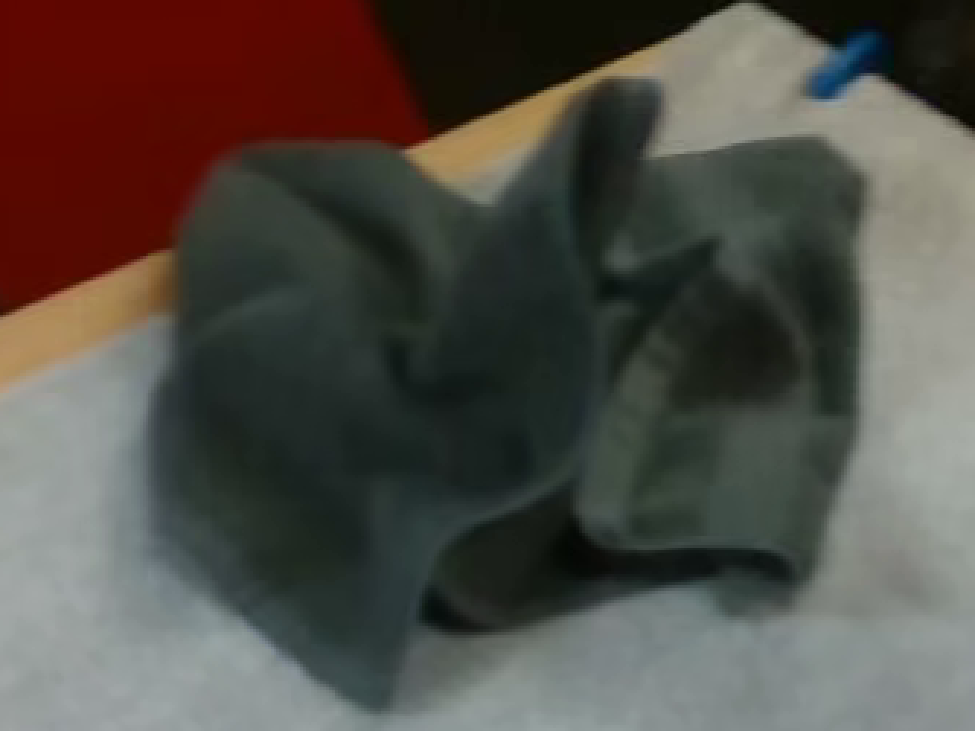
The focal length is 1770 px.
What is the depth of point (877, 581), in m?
0.57
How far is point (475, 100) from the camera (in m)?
1.11
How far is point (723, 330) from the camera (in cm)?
61.8
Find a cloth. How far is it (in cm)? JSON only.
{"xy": [551, 400], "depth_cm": 57.7}
